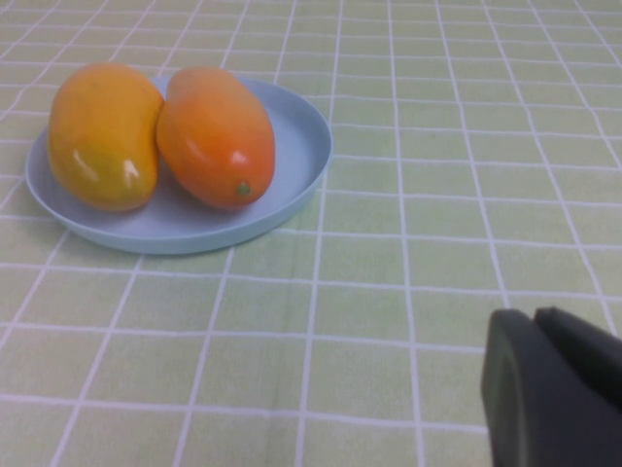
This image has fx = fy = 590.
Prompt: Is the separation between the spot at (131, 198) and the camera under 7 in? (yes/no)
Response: no

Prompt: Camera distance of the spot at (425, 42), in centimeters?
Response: It's about 56.8 cm away.

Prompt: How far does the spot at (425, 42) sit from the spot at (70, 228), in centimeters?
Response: I'd say 38.3 cm.

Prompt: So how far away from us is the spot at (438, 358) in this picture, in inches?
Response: 11.5 in or so.

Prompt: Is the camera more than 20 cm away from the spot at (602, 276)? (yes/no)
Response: yes

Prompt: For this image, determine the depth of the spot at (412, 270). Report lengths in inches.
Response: It's 13.3 in away.

